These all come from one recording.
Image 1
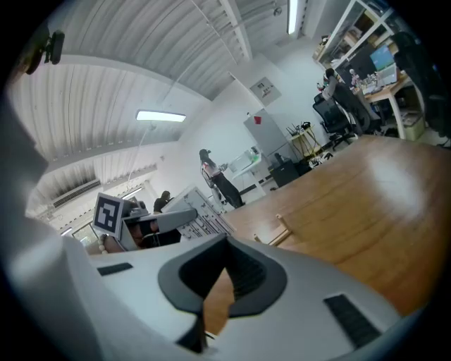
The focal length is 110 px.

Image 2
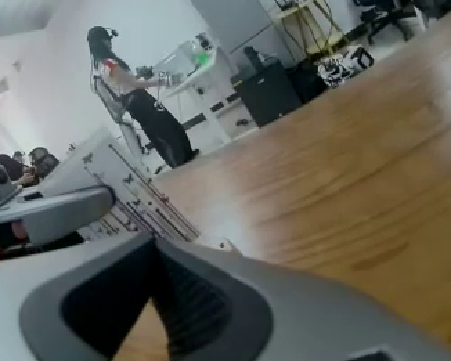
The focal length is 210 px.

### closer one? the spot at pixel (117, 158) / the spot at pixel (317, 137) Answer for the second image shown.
The spot at pixel (117, 158).

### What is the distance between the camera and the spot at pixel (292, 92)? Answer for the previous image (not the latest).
Around 1.72 meters.

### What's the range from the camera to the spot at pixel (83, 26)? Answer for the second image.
Around 1.90 meters.

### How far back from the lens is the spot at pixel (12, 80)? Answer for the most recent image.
Around 2.36 meters.

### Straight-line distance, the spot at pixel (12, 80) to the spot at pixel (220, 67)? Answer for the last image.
Around 4.13 meters.

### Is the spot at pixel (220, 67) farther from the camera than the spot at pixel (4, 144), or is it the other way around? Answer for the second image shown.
The spot at pixel (4, 144).

